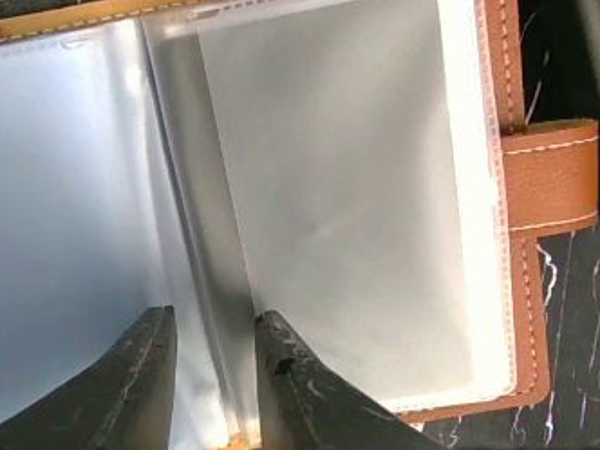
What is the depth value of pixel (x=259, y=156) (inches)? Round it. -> 6 inches
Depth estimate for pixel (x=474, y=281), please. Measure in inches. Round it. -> 6 inches
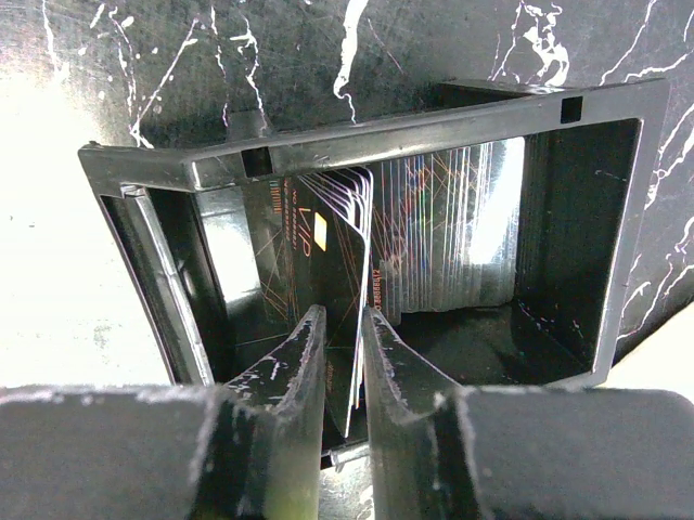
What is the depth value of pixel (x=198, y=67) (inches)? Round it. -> 6 inches
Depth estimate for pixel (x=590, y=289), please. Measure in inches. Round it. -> 7 inches
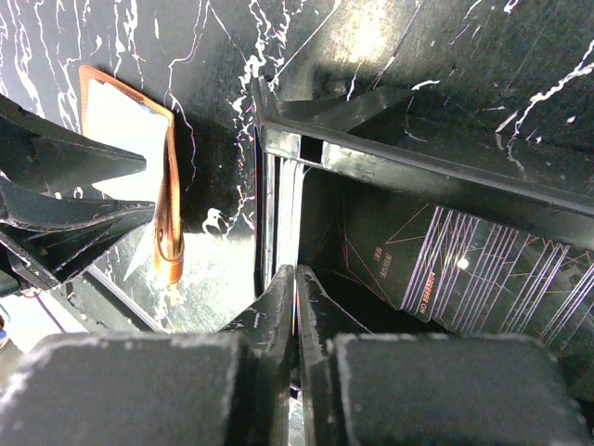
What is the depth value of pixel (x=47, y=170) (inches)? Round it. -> 8 inches
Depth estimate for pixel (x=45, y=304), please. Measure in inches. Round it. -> 22 inches
